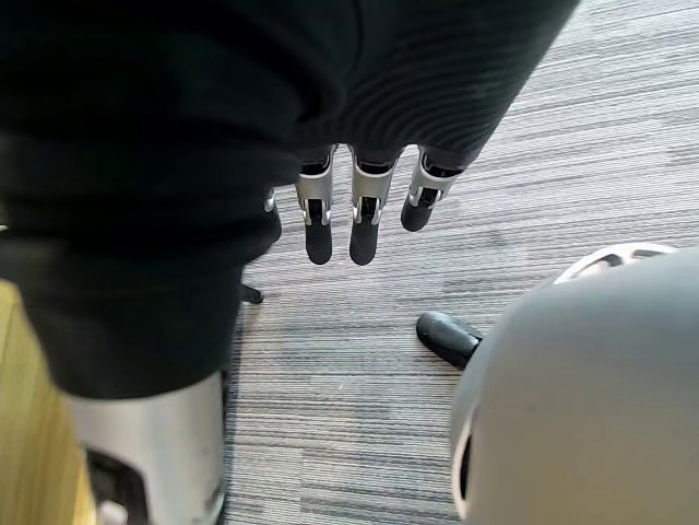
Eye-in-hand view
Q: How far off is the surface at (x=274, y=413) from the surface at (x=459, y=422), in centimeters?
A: Best guess: 54.4 centimeters.
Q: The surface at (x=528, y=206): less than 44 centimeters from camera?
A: no
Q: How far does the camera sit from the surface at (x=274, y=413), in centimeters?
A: Roughly 61.8 centimeters.
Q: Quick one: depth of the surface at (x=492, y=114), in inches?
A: Roughly 3.0 inches.
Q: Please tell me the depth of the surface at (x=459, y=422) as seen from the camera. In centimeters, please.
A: Approximately 14.2 centimeters.
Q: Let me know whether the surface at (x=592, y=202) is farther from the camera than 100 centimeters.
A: no
